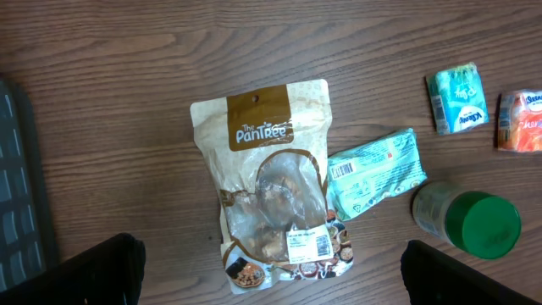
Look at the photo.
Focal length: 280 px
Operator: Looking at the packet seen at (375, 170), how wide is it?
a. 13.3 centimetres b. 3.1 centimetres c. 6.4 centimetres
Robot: c.
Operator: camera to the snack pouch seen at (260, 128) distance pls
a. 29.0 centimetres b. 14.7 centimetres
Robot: a.
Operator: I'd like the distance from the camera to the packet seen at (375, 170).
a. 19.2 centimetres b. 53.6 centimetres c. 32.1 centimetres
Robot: c.
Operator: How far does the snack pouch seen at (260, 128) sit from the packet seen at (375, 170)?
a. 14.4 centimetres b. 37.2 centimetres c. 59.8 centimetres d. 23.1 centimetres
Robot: a.
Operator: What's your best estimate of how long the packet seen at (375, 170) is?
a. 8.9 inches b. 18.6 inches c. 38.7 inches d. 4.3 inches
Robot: d.
